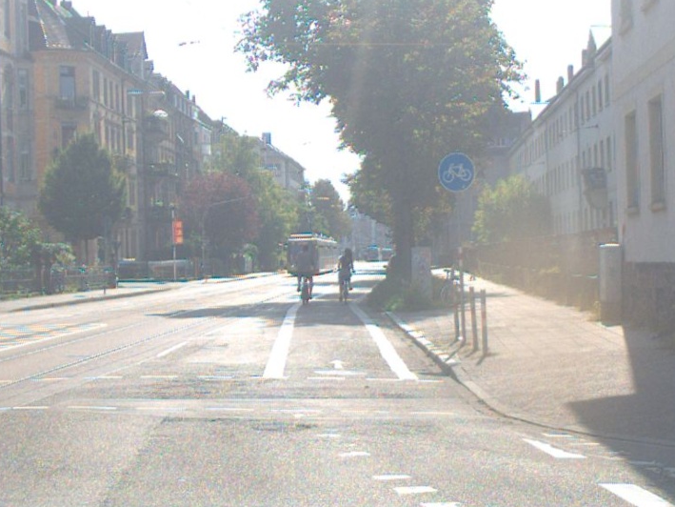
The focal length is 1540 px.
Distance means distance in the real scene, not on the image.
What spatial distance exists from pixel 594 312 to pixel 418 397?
488 inches

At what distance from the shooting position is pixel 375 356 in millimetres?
23237

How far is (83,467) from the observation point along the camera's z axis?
11.1m

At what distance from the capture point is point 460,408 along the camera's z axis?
50.8 ft

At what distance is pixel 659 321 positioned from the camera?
73.8 ft

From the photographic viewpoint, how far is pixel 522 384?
17.4 meters

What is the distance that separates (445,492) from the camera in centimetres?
948

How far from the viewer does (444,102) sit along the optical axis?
149 feet

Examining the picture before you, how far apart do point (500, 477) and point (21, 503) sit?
10.2 ft

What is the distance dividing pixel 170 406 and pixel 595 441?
4.95m

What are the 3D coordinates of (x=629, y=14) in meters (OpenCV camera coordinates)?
(5.14, -3.99, 26.87)

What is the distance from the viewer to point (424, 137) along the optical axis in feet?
151

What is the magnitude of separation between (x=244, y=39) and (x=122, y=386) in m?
37.3

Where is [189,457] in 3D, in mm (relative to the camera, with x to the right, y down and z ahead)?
(-1095, 1446, 11455)

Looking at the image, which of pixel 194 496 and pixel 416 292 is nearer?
pixel 194 496

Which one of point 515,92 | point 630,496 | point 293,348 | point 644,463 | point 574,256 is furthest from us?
point 515,92

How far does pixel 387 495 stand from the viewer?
9.62 metres

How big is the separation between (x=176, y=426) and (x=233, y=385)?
4.25 meters

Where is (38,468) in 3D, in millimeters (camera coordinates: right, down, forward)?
(-2134, 1463, 11030)

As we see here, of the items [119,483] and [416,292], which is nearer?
[119,483]

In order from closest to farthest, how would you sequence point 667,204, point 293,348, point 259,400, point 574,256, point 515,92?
point 259,400, point 667,204, point 293,348, point 574,256, point 515,92

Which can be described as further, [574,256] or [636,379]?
[574,256]

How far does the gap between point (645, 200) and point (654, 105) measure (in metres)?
1.65
